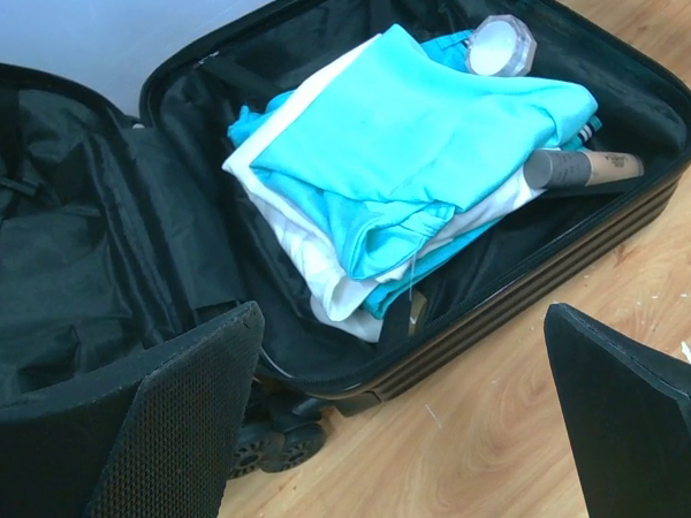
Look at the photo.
Query: For the tube seen at column 586, row 169 to be deleted by the crop, which half of the frame should be trimmed off, right or left?
1. right 2. left
Result: 1
Query: To keep a napkin apart from the suitcase seen at column 551, row 291, which side of the photo, left or right, should it be placed on?
1. right 2. left
Result: 2
Query: Ignoring the half of the frame that the tube seen at column 586, row 169 is in, which half remains to look at, right or left?
1. left 2. right
Result: 1
